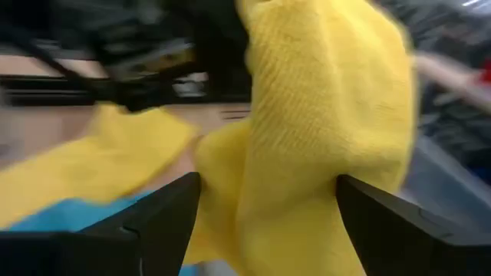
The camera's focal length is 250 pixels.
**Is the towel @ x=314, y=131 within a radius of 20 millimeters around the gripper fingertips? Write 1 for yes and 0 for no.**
0

